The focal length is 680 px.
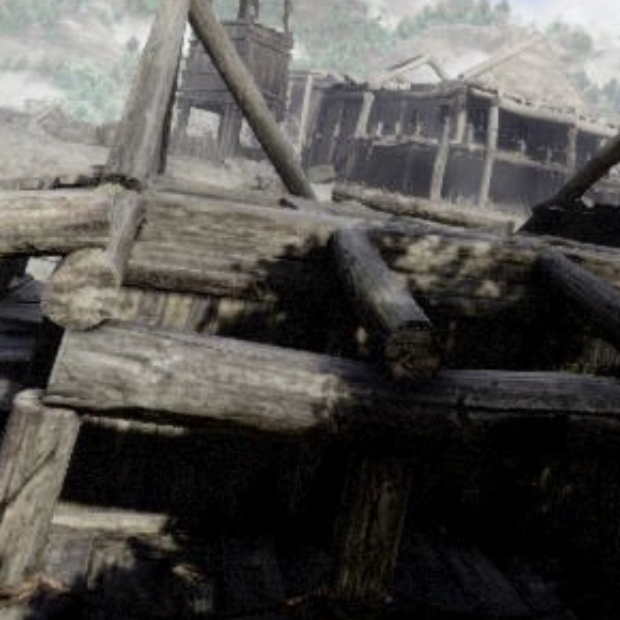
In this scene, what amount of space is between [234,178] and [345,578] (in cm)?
2088

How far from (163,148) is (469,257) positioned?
29.1ft

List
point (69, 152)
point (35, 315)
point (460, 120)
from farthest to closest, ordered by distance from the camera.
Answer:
1. point (460, 120)
2. point (69, 152)
3. point (35, 315)

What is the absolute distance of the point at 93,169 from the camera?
10.6 meters

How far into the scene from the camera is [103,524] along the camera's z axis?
22.4 feet

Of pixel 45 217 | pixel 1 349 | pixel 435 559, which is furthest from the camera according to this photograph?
pixel 1 349

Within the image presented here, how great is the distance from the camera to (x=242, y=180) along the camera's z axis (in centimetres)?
2478

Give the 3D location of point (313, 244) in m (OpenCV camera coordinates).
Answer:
(0.04, -0.70, 6.83)

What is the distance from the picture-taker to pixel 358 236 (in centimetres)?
655

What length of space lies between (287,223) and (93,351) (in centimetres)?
280

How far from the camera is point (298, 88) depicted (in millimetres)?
54432

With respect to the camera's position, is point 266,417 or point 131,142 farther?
point 131,142

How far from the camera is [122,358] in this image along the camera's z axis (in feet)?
14.7

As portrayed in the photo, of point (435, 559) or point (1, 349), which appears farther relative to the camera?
point (1, 349)

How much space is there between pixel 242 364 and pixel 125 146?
11.7 ft

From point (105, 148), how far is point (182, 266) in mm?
22173

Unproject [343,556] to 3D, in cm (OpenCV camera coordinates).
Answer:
(25, 159, 502)

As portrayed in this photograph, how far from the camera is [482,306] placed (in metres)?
7.10

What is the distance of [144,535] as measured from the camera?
6.87m

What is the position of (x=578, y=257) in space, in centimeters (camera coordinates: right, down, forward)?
(295, -61, 733)

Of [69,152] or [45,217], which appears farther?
[69,152]

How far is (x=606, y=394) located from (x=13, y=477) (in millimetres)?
4025

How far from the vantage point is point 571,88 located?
31331 mm
